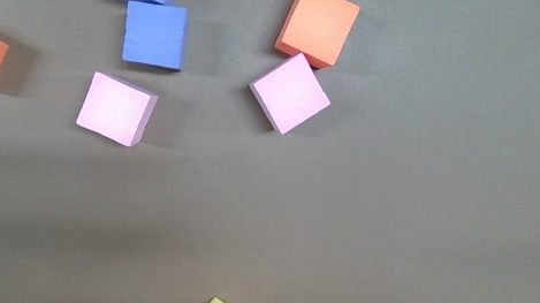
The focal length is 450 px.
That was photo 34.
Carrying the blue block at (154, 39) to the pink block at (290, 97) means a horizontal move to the right in the frame.
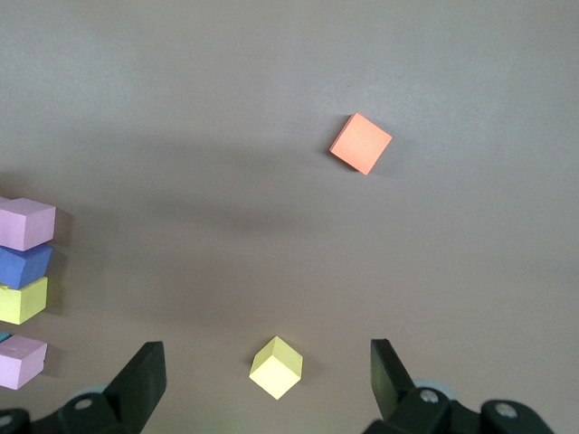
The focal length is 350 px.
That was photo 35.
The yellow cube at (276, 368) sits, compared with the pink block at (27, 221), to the right in the photo.
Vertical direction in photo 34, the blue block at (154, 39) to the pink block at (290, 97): down.
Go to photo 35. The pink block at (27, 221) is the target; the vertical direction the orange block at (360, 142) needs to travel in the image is down.
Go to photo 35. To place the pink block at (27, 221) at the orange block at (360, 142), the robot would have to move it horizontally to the right in the image.
